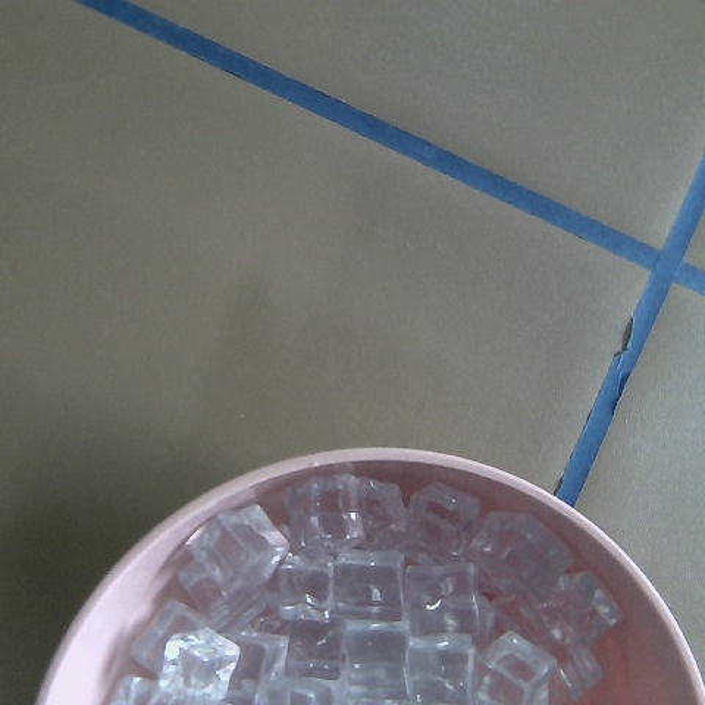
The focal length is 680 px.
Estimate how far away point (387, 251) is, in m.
0.304
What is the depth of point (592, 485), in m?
0.302
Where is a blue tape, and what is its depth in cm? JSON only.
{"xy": [667, 268], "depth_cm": 30.8}
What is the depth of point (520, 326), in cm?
30.4
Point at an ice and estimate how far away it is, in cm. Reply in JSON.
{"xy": [366, 576], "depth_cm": 23.7}
